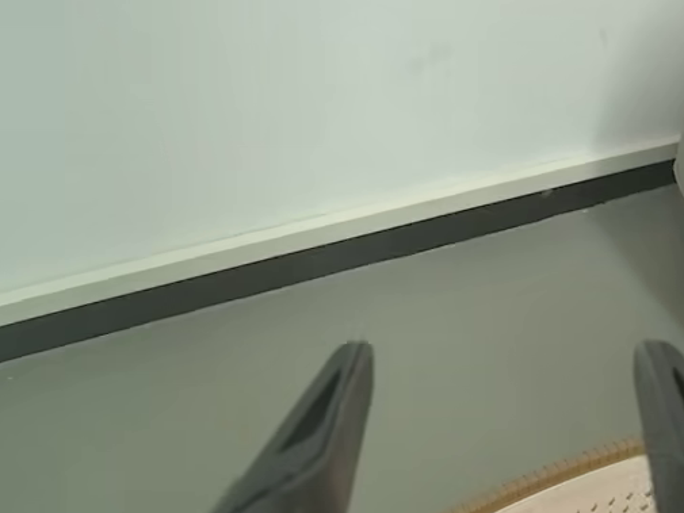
Please compute the straight-line distance between the spot at (27, 11) and the spot at (427, 402). [inches] Tell me briefly. Answer: approx 15.5 inches
Does the spot at (27, 11) sit beyond the 12 inches mark from the camera? Yes or no? Answer: Yes.
What's the distance between the spot at (431, 154) and the spot at (377, 68), in inches? Answer in a sentence. Answer: It comes to 4.1 inches.
the depth at the spot at (630, 54), in inches? Tell me briefly. Answer: Close to 24.6 inches.
How far back from the lens is the spot at (44, 50), in inches? Tell me briefly. Answer: Depth: 19.7 inches.
How far would I have to move to get from the spot at (44, 50) to the spot at (337, 183) in a straight line, in inches? Answer in a sentence. Answer: They're about 9.4 inches apart.
Let me know whether the spot at (431, 154) is farther from the camera than 40 inches. Yes or no? Answer: No.
is the spot at (427, 402) further away than 10 inches from cam
Yes or no? Answer: Yes.
